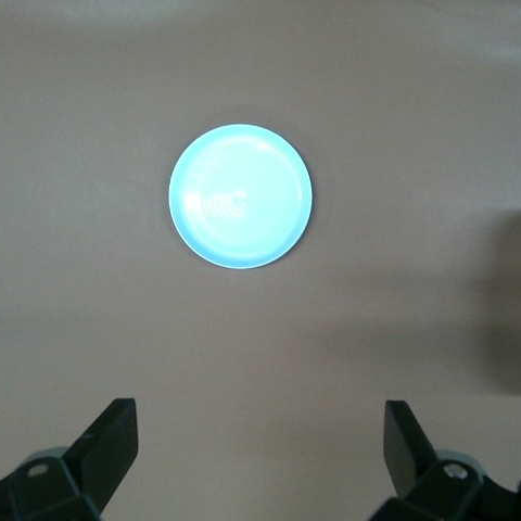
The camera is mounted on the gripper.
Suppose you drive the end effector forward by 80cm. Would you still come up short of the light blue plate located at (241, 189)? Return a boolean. False
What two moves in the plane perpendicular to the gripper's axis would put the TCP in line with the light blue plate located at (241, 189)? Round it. 0.05m to the left / 0.13m up.
